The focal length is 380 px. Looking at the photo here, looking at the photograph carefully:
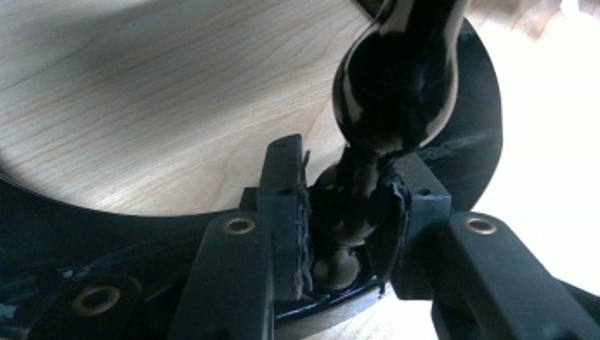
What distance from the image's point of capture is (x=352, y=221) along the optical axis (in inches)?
3.39

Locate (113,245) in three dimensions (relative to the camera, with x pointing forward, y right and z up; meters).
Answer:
(0.098, -0.048, -0.020)

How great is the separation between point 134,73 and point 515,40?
0.20 meters

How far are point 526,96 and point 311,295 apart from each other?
15.7 centimetres

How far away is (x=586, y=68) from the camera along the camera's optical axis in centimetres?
20.2

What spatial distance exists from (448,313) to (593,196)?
119 millimetres

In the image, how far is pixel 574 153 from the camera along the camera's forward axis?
0.532 feet

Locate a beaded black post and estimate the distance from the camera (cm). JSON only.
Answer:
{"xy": [394, 82], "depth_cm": 6.1}

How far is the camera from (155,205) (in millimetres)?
129

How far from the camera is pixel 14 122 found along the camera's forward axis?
0.15 metres

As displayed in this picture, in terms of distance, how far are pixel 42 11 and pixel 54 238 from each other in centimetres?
14.6

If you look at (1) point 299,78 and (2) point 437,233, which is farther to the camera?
(1) point 299,78

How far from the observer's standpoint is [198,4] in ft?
0.68

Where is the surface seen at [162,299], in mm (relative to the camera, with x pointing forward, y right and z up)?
(65, -24, -23)

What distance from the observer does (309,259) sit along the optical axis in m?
0.09

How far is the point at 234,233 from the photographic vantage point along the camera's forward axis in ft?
0.25

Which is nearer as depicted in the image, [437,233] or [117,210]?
[437,233]

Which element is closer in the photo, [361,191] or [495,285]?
[495,285]
